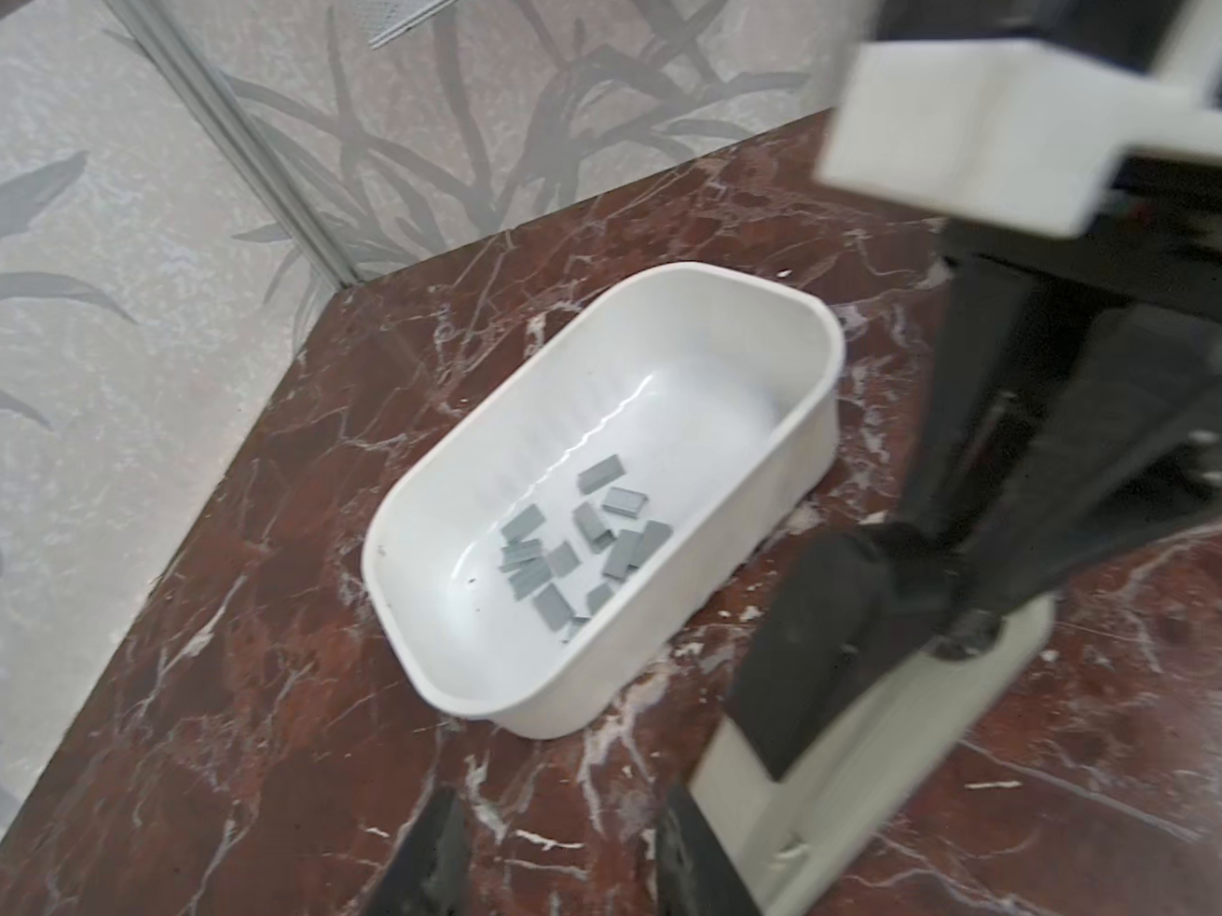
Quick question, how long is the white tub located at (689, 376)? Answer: It comes to about 245 millimetres.
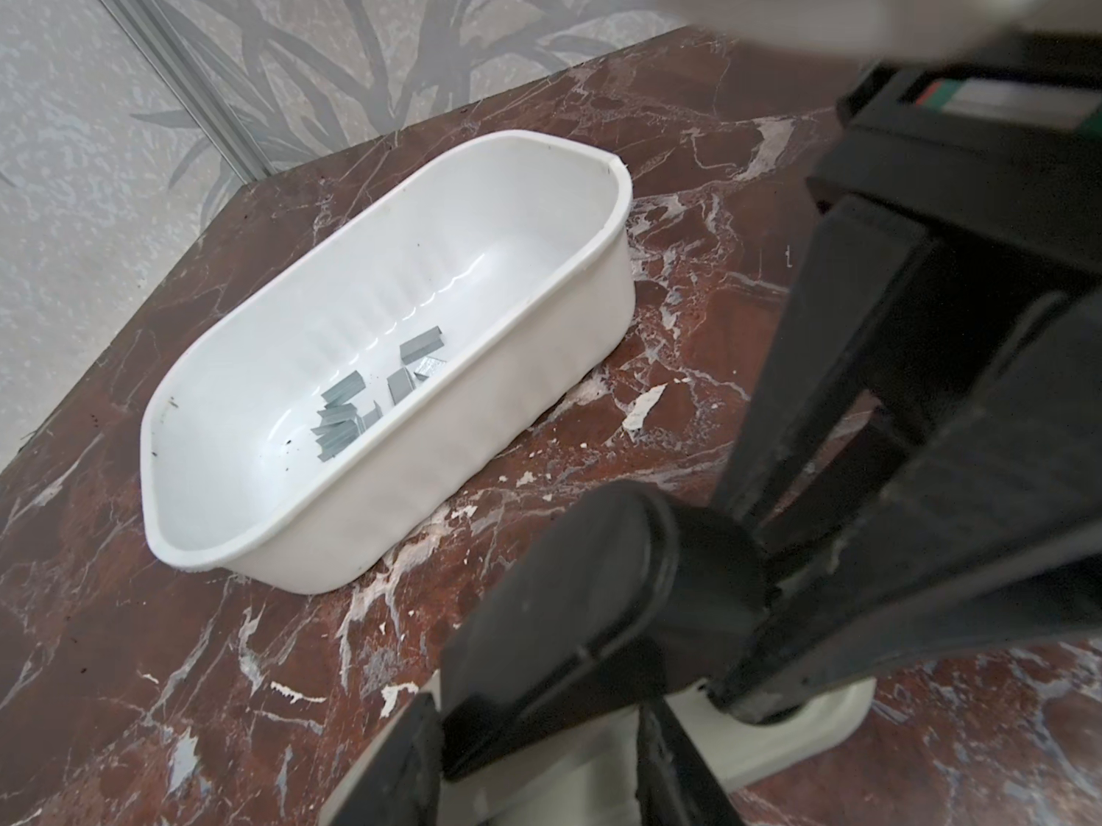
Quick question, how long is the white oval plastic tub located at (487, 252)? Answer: It comes to about 236 millimetres.
